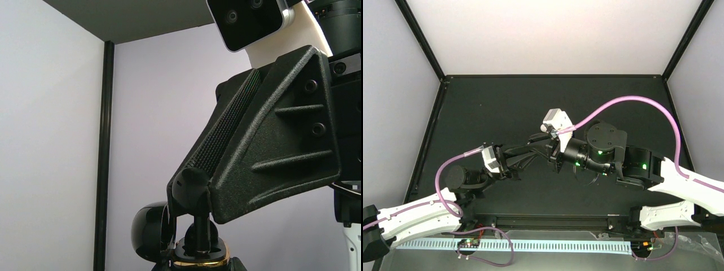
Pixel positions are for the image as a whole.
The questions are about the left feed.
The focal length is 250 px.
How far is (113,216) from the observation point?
91.4cm

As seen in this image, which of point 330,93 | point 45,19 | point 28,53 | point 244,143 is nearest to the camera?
point 244,143

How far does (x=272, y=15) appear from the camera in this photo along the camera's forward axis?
137mm

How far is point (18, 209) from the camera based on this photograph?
67.6 cm

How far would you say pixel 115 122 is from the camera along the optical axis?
0.965 meters

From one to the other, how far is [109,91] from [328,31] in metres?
0.891

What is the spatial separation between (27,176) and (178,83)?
1.746 ft

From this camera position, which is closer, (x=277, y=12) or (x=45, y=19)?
(x=277, y=12)

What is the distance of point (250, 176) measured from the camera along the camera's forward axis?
86mm

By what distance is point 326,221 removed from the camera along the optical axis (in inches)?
24.14

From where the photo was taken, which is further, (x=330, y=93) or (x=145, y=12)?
(x=145, y=12)

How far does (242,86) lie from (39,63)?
801 millimetres

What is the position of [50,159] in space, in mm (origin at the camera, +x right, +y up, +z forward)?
(-388, -74, 769)

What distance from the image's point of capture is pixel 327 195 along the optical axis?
62.1cm

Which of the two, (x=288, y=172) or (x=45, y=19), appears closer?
(x=288, y=172)

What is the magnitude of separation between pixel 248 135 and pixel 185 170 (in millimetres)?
27

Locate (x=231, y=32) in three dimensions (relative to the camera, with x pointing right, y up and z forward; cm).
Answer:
(3.3, 6.6, 15.6)

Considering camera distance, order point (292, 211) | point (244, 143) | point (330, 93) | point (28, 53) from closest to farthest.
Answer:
point (244, 143) → point (330, 93) → point (292, 211) → point (28, 53)

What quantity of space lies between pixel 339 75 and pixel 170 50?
2.720 ft

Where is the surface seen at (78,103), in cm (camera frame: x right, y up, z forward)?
(-34.9, 10.8, 87.7)

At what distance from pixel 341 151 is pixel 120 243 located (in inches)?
35.64

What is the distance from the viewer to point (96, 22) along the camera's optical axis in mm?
892

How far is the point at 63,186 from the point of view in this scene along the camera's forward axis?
0.804 meters
